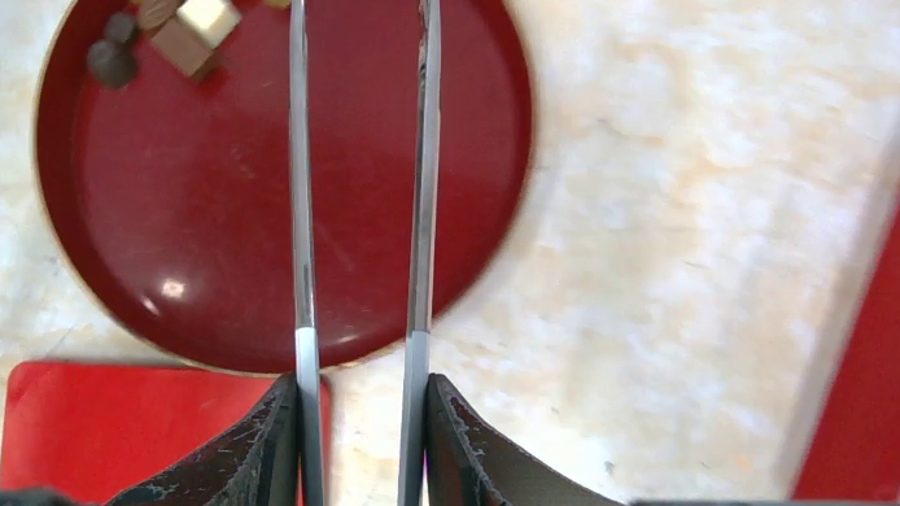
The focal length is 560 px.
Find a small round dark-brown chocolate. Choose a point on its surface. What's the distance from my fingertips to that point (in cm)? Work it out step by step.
Where the fingertips would meet: pixel (368, 387), depth ≈ 14.9 cm
Small round dark-brown chocolate: pixel (113, 65), depth ≈ 34.7 cm
Forward = object depth - fingertip depth = 34.7 - 14.9 = 19.8 cm
Right of the fingertips ≈ -16.4 cm
Down from the fingertips ≈ -17.3 cm
Total distance = sqrt(forward^2 + right^2 + down^2) = sqrt(19.8^2 + (-16.4)^2 + (-17.3)^2) = 31.0 cm
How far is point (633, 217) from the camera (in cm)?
33.3
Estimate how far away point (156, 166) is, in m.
0.35
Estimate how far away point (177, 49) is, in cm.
34.1
